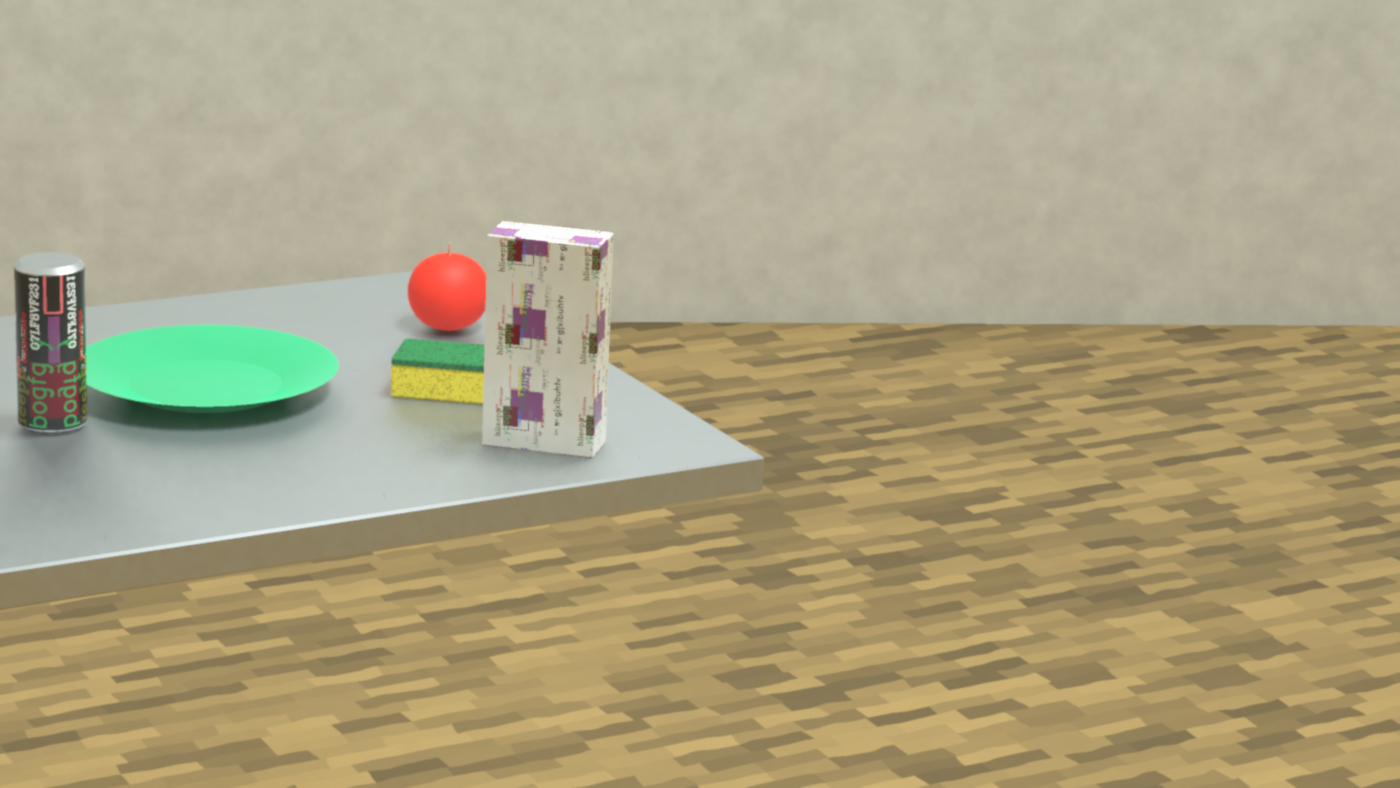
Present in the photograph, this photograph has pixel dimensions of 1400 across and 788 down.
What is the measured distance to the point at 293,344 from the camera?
265.4 centimetres

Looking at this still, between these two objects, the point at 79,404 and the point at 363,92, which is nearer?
the point at 79,404

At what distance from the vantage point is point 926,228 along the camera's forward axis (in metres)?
5.277

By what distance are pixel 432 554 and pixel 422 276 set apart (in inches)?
60.37

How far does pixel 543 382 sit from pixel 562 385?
1.5cm

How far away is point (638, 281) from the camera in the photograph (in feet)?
17.200

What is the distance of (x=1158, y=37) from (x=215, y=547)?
3.220 metres

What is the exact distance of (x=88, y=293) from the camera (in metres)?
5.131

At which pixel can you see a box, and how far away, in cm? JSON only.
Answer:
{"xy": [547, 339], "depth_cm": 244.8}

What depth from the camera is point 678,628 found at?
4029 millimetres

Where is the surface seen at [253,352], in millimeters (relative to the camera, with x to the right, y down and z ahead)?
(-371, -35, 2653)

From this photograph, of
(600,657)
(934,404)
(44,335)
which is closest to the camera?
(44,335)

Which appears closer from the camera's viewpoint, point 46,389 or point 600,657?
point 46,389

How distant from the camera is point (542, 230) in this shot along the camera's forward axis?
2.450 m

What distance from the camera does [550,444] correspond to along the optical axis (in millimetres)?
2474

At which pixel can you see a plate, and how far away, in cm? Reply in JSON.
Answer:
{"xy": [207, 367], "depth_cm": 262.6}

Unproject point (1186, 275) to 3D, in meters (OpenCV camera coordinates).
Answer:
(0.818, -0.199, 5.362)

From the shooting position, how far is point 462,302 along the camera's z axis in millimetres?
2731

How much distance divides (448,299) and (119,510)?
488 millimetres
